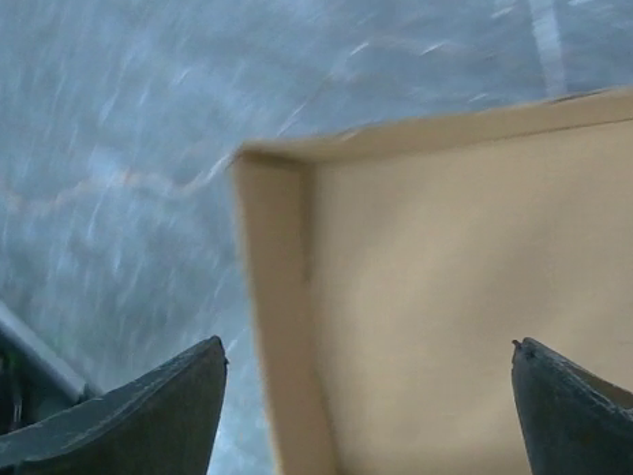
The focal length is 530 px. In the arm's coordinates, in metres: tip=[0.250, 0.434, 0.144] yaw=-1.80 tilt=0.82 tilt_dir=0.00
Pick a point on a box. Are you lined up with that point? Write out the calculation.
Box: at (624, 228)
Going straight down, the gripper lands at: (429, 303)
Error right in the picture ≈ 0.091 m
Error up in the picture ≈ 0.037 m
Picture right, in the arm's axes = (cos(yaw), sin(yaw)) = (cos(-1.80), sin(-1.80)) = (-0.227, -0.974)
Picture up, in the arm's axes = (-sin(yaw), cos(yaw)) = (0.974, -0.227)
Move = error right × picture right + error up × picture up = 0.091 × (-0.227, -0.974) + 0.037 × (0.974, -0.227) = (0.015, -0.097) m
New position = tip + move = (0.250, 0.434) + (0.015, -0.097) = (0.265, 0.337) m
Length of the move = √(0.015² + (-0.097)²) = 0.098 m
Lined up (within 0.02 m)? 0.098 ≥ 0.02, so no
